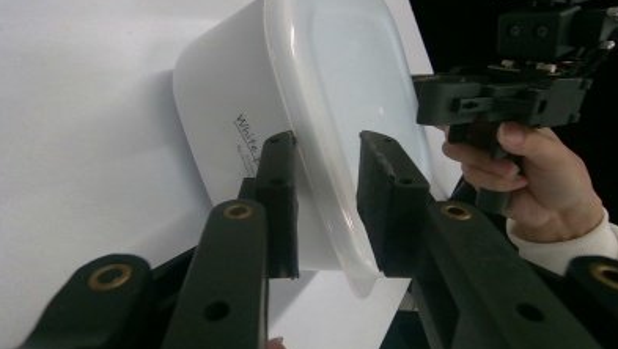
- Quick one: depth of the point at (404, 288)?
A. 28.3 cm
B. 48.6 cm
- A. 28.3 cm
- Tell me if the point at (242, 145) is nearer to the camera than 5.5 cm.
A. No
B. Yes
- A. No
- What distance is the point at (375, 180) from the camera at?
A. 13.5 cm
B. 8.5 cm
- B. 8.5 cm
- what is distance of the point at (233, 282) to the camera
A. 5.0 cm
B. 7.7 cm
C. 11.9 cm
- A. 5.0 cm
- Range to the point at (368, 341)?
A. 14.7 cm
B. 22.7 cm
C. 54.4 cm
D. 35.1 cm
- B. 22.7 cm
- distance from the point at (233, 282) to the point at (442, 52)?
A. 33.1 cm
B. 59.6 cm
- B. 59.6 cm
